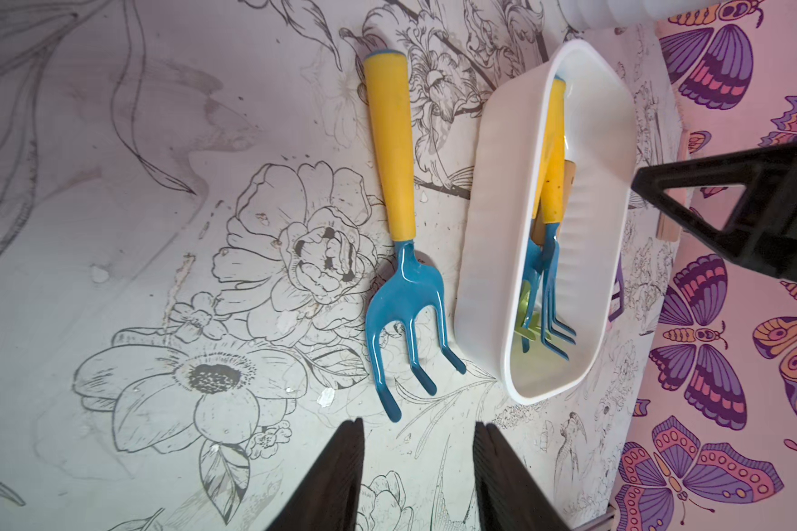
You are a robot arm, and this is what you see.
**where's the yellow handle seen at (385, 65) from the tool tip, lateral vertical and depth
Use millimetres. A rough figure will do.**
left 19 millimetres, up 105 millimetres, forward 136 millimetres

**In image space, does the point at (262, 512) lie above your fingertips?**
no

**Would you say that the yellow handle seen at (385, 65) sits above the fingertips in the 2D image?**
yes

